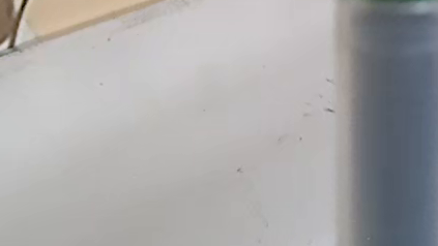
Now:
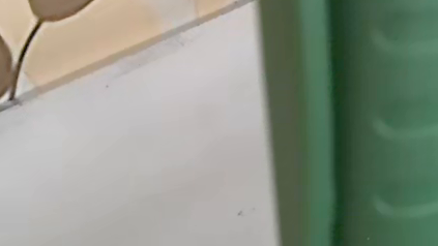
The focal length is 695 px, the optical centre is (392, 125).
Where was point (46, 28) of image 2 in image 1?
out of view
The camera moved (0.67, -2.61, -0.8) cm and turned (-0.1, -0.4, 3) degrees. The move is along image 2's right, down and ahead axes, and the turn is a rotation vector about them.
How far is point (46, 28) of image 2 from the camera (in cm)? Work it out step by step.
In image 1: out of view, so can't triangulate
Depth by eye ≈ 61.3 cm
